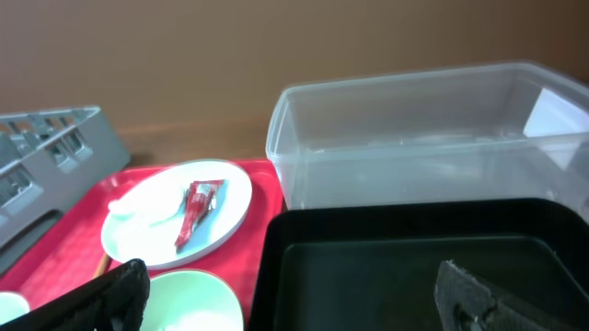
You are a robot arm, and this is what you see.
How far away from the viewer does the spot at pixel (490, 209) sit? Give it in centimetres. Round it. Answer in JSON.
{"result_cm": 28}
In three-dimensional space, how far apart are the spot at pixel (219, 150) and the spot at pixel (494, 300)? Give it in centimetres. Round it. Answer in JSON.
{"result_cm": 49}
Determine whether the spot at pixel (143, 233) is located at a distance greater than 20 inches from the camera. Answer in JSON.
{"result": false}
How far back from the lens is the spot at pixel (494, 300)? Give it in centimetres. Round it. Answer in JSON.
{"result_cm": 7}
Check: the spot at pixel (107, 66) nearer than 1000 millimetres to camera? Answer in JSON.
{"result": true}
